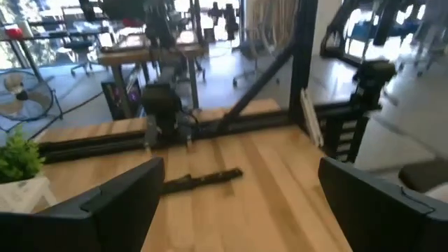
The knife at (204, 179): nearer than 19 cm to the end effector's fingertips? No.
